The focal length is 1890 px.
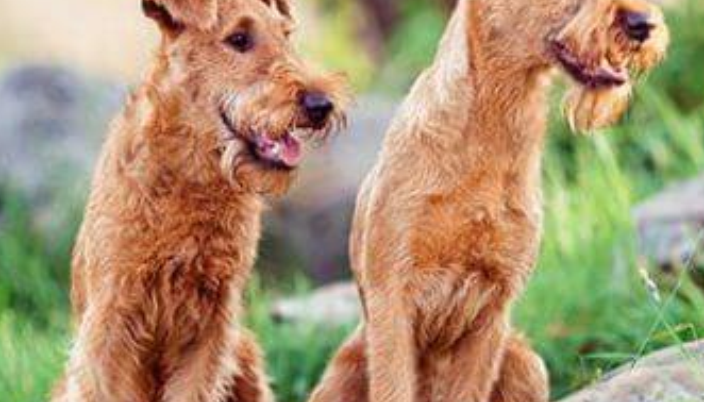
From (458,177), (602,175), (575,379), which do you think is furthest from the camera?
(602,175)

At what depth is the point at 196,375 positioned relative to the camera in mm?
5727

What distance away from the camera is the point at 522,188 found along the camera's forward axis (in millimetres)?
5468

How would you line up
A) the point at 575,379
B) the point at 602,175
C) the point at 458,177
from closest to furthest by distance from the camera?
the point at 458,177, the point at 575,379, the point at 602,175

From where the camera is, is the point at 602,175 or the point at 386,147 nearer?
the point at 386,147

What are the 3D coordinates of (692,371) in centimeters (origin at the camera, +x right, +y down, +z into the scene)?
(91, 45, 501)

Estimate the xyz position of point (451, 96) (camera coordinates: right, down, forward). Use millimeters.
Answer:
(286, -298, 5418)

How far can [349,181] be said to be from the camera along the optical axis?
9878 millimetres

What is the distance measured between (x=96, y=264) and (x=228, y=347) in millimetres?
472

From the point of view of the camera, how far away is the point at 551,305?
764 cm

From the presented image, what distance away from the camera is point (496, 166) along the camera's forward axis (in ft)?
17.7

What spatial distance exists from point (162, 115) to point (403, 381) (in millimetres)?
1066

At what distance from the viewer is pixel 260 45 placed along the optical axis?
220 inches

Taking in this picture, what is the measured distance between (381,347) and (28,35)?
24.9 ft

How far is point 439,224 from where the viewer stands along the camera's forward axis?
17.6ft

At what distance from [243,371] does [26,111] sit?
14.6 feet

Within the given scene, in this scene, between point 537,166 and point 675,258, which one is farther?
point 675,258

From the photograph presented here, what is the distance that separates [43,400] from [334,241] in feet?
8.95

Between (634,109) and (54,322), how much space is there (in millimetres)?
3289

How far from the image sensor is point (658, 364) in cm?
533

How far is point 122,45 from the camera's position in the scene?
1307cm

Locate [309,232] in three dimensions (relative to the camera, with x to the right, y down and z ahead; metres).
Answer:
(-0.22, 0.17, 9.81)

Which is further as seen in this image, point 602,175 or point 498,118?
point 602,175
